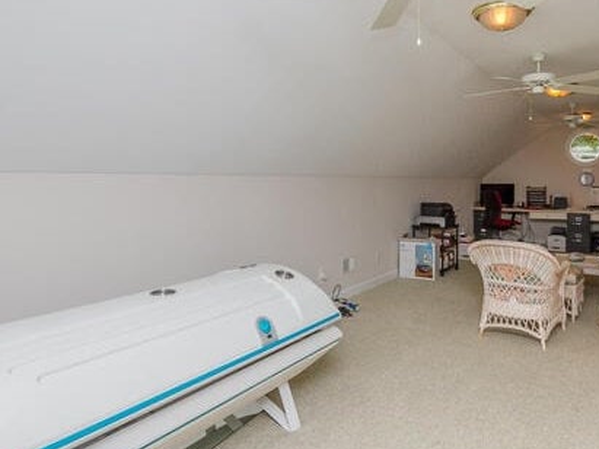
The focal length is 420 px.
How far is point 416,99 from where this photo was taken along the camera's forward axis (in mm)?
4116

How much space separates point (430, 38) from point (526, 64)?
54.4 inches

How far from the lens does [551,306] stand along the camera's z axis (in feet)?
10.5

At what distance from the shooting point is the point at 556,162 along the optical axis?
286 inches

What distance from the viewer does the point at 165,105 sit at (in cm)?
261

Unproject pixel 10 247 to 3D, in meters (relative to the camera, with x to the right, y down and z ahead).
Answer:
(-1.53, 0.11, 2.56)

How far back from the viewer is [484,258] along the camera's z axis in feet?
10.7

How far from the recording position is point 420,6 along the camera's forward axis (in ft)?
9.13

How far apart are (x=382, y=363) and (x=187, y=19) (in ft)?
8.31

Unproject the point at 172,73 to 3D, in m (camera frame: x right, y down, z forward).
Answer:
(-0.68, -0.84, 2.43)

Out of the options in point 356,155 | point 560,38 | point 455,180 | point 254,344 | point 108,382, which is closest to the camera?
point 108,382

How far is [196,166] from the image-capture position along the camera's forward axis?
3.31 metres

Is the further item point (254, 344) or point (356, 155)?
point (356, 155)

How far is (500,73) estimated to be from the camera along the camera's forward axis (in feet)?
14.3

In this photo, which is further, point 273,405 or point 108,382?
point 273,405

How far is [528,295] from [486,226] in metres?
3.80

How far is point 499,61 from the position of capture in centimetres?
394

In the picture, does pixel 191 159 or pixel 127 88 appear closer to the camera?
pixel 127 88

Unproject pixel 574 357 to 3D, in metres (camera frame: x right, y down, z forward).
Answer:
(2.06, 1.00, 2.94)

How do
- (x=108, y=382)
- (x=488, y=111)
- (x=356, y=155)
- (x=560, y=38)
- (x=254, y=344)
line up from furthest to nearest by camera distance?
1. (x=488, y=111)
2. (x=356, y=155)
3. (x=560, y=38)
4. (x=254, y=344)
5. (x=108, y=382)

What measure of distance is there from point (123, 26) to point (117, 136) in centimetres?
75

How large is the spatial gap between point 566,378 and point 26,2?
3.54 metres

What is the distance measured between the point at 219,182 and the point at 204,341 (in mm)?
1893
